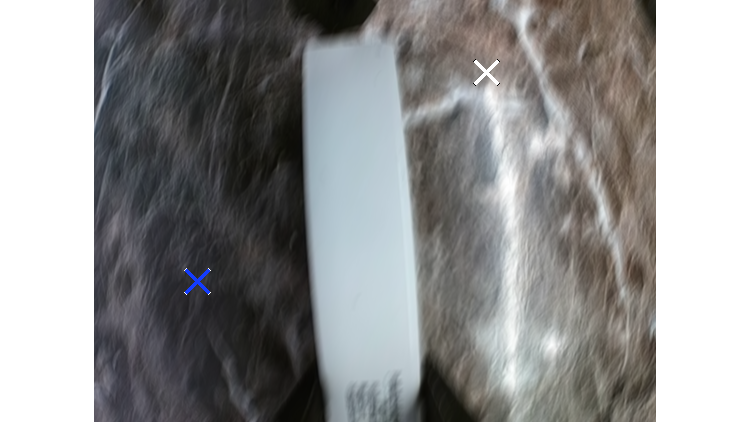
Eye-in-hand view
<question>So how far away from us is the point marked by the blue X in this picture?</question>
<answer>0.108 meters.</answer>
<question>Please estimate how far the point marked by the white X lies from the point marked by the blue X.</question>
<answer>0.144 meters.</answer>
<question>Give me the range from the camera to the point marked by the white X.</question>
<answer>0.105 meters.</answer>
